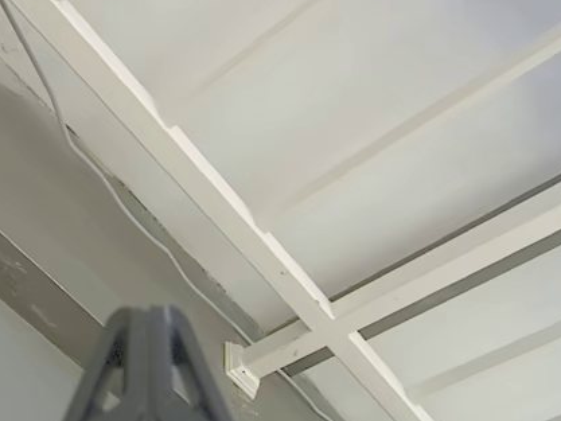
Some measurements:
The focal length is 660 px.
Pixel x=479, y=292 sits 113.7 cm from the camera.
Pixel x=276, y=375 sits 109.7 cm from the camera.
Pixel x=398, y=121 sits 103.6 cm from the camera.
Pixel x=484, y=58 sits 99.8 cm from the camera.
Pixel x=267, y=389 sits 103.2 cm from the camera.
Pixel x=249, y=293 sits 111.4 cm from the camera.
